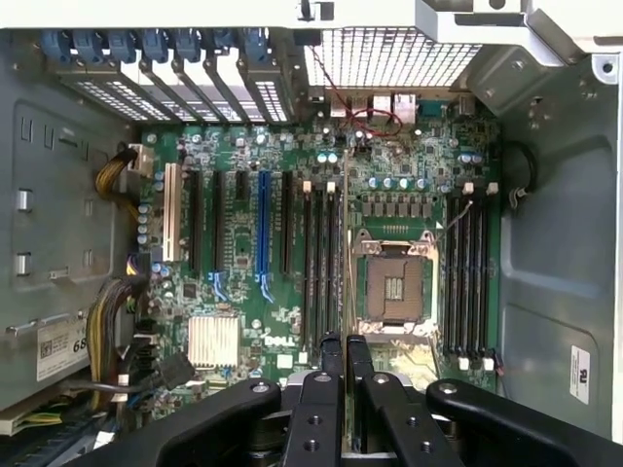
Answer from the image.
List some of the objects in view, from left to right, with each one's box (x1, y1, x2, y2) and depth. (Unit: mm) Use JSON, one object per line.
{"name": "black cable connector", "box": [61, 352, 195, 394], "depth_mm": 290}
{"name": "yellow black cable bundle", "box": [87, 275, 147, 412], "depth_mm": 263}
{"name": "yellow black cable bundle", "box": [95, 145, 138, 220], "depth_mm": 278}
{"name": "green motherboard", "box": [137, 101, 500, 417], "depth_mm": 334}
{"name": "black memory slot", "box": [188, 171, 204, 274], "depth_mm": 339}
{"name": "black memory slot", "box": [210, 170, 226, 271], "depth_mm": 338}
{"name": "blue expansion slot", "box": [255, 171, 275, 303], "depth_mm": 329}
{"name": "black memory slot", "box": [280, 171, 294, 275], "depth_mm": 336}
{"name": "black memory slot", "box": [301, 193, 312, 348], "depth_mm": 336}
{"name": "black memory slot", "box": [313, 190, 325, 348], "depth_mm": 336}
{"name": "black memory slot", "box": [324, 192, 339, 331], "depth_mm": 335}
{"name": "black memory slot", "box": [442, 198, 455, 354], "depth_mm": 330}
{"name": "black memory slot", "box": [447, 198, 460, 352], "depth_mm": 332}
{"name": "black memory slot", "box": [456, 198, 467, 355], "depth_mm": 329}
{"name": "black memory slot", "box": [466, 199, 480, 356], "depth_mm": 329}
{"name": "black memory slot", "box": [472, 199, 486, 352], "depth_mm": 330}
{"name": "black memory slot", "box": [480, 199, 490, 351], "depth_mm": 329}

